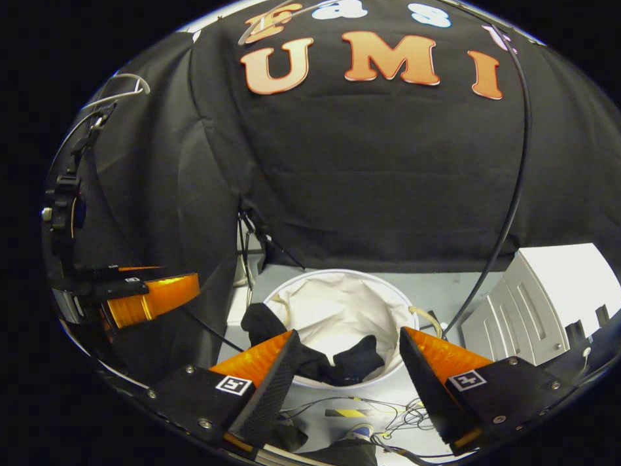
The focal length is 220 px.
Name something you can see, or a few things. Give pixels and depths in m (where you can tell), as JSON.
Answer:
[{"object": "round white laundry hamper", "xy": [343, 311], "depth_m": 0.679}, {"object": "pale grey floor", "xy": [461, 285], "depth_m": 0.993}, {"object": "white ribbed panel", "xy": [513, 317], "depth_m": 0.351}, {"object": "yellow-black strip", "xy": [343, 412]}, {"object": "black cable", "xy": [512, 213]}]

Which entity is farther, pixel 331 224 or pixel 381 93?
pixel 331 224

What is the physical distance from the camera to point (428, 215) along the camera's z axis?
86.4 centimetres

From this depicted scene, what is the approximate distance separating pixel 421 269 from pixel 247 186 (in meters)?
1.100

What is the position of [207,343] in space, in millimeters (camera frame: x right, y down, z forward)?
(-628, 705, 944)

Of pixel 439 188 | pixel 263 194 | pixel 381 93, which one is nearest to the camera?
pixel 381 93

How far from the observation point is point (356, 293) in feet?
2.080

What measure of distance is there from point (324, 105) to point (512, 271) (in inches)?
37.36

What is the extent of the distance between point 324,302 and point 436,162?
0.751 m

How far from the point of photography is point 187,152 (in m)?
0.770

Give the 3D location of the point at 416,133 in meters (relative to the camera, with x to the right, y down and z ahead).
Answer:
(0.388, -0.444, 0.644)

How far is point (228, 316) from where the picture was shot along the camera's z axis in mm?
1114

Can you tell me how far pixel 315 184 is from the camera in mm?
925

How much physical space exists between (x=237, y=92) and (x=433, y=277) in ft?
5.079

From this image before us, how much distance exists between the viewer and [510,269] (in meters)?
0.429

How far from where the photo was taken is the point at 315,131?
0.759 m

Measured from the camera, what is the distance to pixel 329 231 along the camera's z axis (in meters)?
1.087

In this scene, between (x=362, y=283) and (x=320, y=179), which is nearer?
(x=362, y=283)
